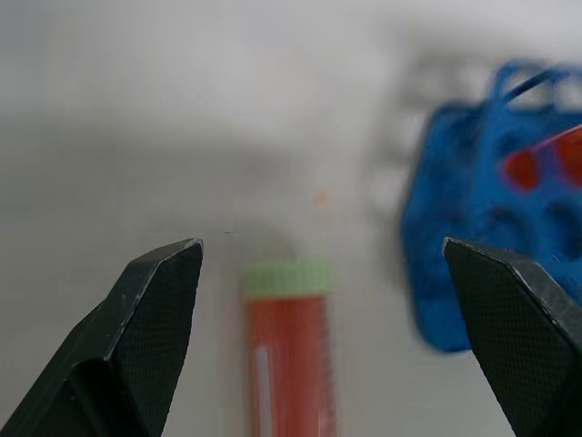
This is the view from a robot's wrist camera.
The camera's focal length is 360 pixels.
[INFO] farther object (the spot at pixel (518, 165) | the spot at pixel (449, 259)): The spot at pixel (518, 165).
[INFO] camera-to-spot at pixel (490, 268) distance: 8 centimetres.
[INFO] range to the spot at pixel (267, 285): 13 centimetres.
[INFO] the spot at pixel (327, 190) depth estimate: 17 centimetres.
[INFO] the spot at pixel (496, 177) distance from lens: 15 centimetres.
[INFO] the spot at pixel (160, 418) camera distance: 7 centimetres.
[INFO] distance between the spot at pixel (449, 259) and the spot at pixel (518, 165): 10 centimetres.
